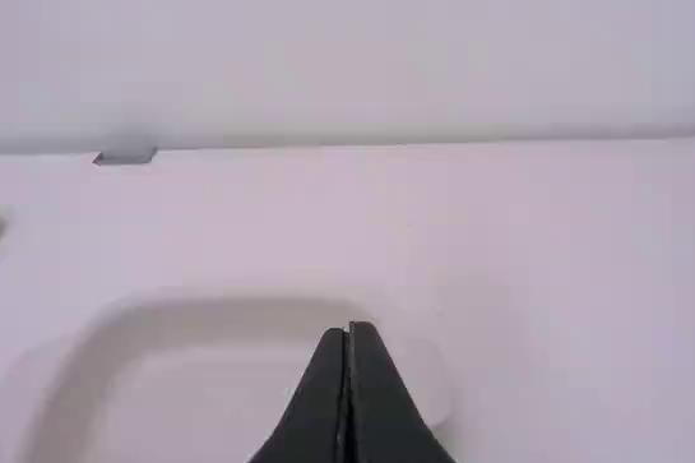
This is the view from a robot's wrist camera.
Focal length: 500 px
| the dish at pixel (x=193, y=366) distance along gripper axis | 16 centimeters |
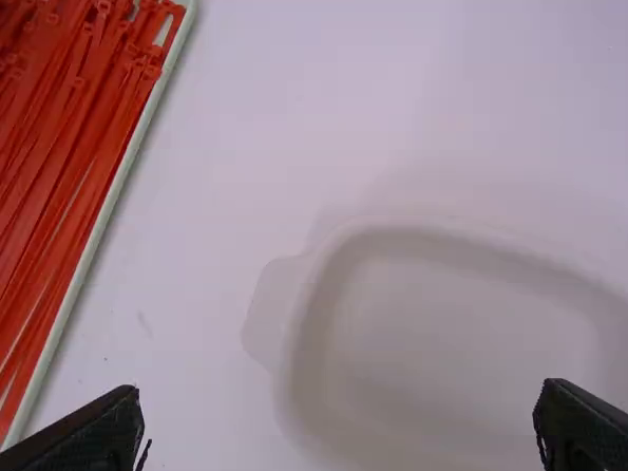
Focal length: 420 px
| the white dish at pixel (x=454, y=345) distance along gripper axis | 13 centimeters |
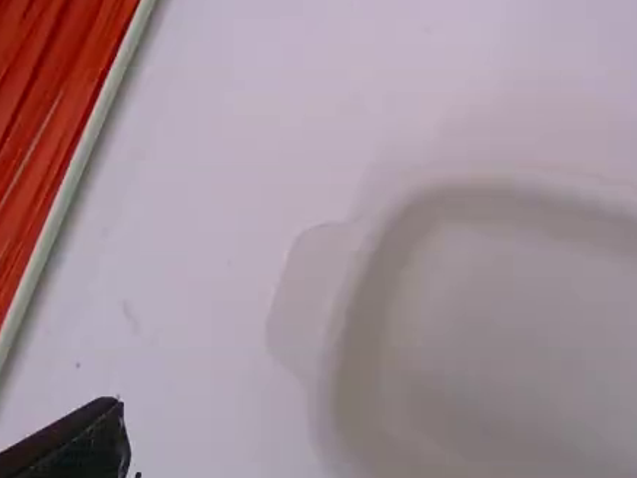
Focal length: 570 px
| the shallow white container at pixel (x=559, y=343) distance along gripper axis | 13 centimeters |
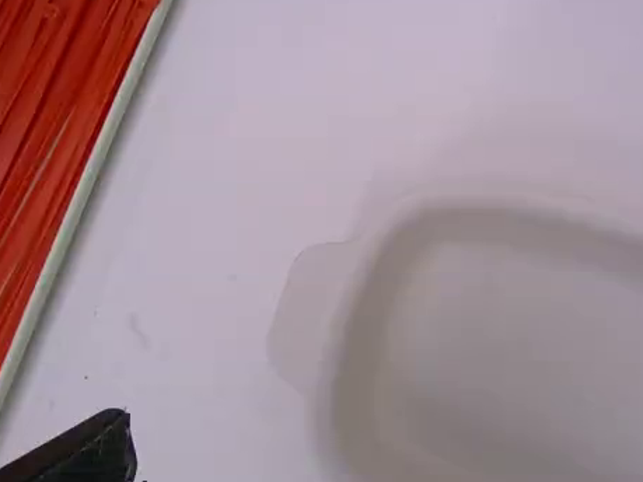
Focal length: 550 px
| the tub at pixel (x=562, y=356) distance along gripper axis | 13 centimeters |
